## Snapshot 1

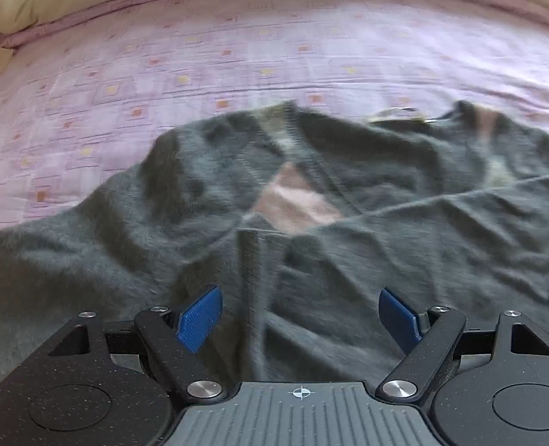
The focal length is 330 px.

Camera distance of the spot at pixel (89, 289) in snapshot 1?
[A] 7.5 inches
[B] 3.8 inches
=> [A] 7.5 inches
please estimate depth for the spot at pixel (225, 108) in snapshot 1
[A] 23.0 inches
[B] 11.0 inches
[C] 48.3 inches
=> [B] 11.0 inches
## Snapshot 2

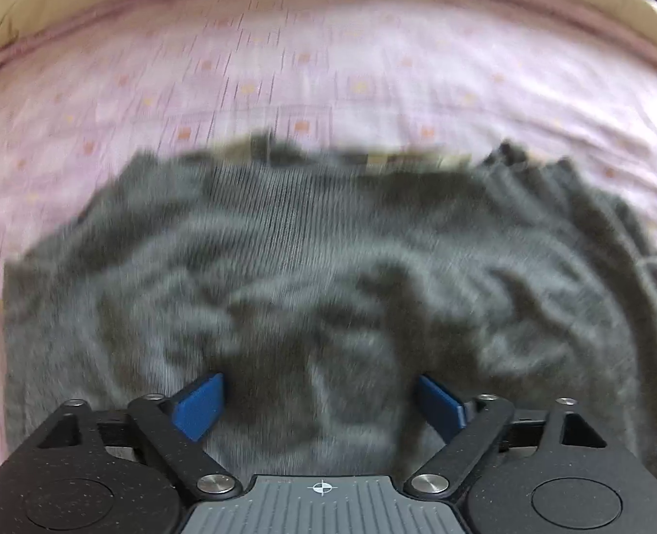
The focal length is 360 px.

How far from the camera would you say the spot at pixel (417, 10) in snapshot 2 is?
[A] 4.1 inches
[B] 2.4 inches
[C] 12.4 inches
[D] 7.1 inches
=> [C] 12.4 inches
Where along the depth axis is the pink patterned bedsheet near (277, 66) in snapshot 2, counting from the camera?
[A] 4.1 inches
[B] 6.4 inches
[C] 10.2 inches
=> [C] 10.2 inches
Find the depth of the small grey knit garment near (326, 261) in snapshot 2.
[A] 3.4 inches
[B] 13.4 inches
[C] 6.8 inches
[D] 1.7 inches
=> [C] 6.8 inches
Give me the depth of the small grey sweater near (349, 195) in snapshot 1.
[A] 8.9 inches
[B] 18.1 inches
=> [A] 8.9 inches
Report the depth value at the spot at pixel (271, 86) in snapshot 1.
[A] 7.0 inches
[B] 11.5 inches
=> [B] 11.5 inches
